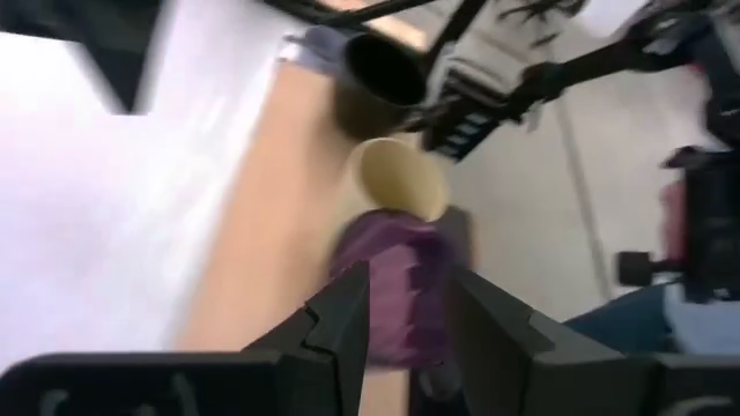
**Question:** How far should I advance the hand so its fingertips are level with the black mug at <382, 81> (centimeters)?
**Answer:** 40.9 centimeters

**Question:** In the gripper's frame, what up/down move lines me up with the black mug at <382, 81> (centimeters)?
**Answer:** up by 5.0 centimeters

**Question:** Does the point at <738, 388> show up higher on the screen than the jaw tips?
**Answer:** no

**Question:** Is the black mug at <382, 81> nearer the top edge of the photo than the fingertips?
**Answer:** yes

